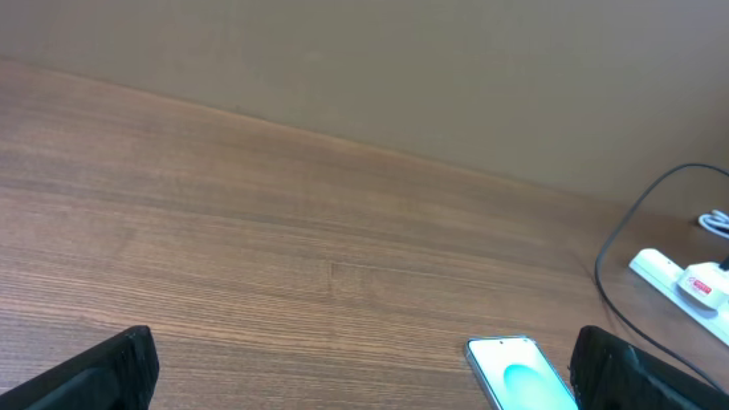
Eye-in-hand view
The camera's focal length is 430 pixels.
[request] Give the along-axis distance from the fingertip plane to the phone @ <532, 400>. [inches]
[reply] 5.6 inches
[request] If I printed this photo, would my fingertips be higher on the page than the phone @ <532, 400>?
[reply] Yes
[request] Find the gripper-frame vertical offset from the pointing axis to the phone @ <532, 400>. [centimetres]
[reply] Down by 19.7 centimetres
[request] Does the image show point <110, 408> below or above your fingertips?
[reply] Below
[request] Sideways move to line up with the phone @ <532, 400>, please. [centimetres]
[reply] Right by 11.9 centimetres
